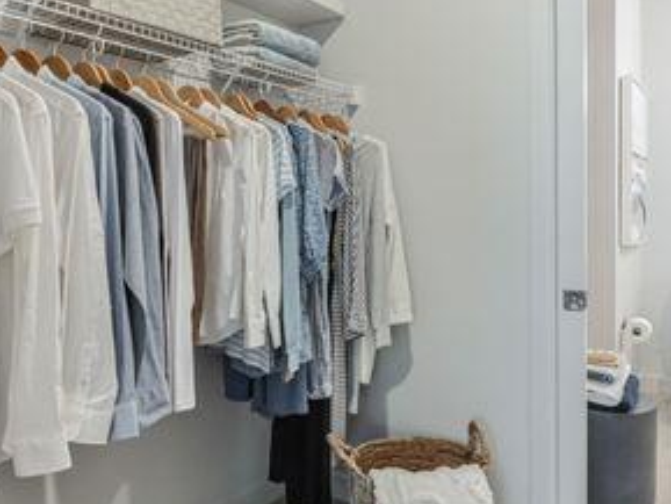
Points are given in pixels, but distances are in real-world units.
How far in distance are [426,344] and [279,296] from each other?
797mm

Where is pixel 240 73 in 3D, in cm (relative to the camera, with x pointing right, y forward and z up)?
(-33, 201, 61)

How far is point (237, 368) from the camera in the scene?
170cm

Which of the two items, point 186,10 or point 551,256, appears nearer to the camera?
point 186,10

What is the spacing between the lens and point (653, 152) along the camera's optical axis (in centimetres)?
397

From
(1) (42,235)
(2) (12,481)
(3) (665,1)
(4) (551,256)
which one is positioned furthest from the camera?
(3) (665,1)

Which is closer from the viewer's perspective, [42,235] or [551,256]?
[42,235]

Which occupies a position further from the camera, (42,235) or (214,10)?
(214,10)

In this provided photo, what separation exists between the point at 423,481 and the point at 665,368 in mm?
2722

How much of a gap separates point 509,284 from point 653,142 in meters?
2.54

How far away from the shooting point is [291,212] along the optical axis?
1.72 m

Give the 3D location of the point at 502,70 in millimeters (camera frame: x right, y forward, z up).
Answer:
(555, 2023, 609)

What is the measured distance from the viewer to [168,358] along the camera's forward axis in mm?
1359

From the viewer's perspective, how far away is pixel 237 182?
1.54m

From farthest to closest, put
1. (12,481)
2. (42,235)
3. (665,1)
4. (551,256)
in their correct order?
1. (665,1)
2. (551,256)
3. (12,481)
4. (42,235)

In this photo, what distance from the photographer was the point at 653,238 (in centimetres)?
398

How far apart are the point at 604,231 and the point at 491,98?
137 cm

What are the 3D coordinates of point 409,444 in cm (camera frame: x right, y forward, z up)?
(26, 220, -67)

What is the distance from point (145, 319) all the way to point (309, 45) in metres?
1.27

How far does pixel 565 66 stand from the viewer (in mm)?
1952

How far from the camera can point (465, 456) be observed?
2.11 meters

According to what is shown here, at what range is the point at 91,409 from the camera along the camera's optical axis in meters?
1.18

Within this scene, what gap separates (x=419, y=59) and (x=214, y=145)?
99cm
